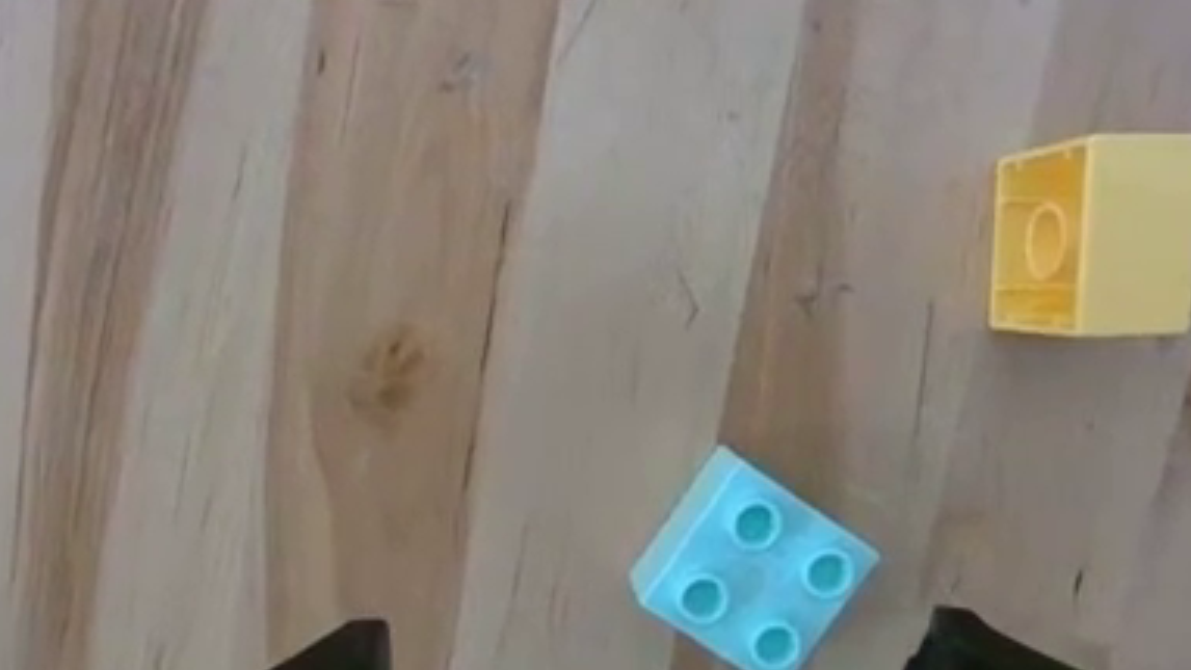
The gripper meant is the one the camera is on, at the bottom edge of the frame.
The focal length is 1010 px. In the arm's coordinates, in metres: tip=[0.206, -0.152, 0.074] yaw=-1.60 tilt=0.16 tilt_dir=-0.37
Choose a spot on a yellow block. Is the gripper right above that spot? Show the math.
Yellow block: at (1095, 272)
Spot straight below the gripper: (583, 488)
Error right in the image: about 0.080 m
Error up in the image: about 0.041 m
Image right, in the arm's axes = (cos(yaw), sin(yaw)) = (cos(-1.60), sin(-1.60)) = (-0.029, -1.000)
Image up, in the arm's axes = (-sin(yaw), cos(yaw)) = (1.000, -0.029)
Move = error right * image right + error up * image up = 0.080 * (-0.029, -1.000) + 0.041 * (1.000, -0.029) = (0.039, -0.081) m
Goal = tip + move = (0.206, -0.152) + (0.039, -0.081) = (0.245, -0.233) m
Distance to move = sqrt(0.039^2 + (-0.081)^2) = 0.090 m
Lined up (within 0.02 m)? 0.090 >= 0.02, so no
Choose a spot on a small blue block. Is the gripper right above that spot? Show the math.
Small blue block: at (749, 574)
Spot straight below the gripper: (583, 488)
Error right in the image: about 0.028 m
Error up in the image: about -0.011 m
Image right, in the arm's axes = (cos(yaw), sin(yaw)) = (cos(-1.60), sin(-1.60)) = (-0.029, -1.000)
Image up, in the arm's axes = (-sin(yaw), cos(yaw)) = (1.000, -0.029)
Move = error right * image right + error up * image up = 0.028 * (-0.029, -1.000) + (-0.011) * (1.000, -0.029) = (-0.012, -0.028) m
Goal = tip + move = (0.206, -0.152) + (-0.012, -0.028) = (0.194, -0.180) m
Distance to move = sqrt((-0.012)^2 + (-0.028)^2) = 0.030 m
Lined up (within 0.02 m)? 0.030 >= 0.02, so no
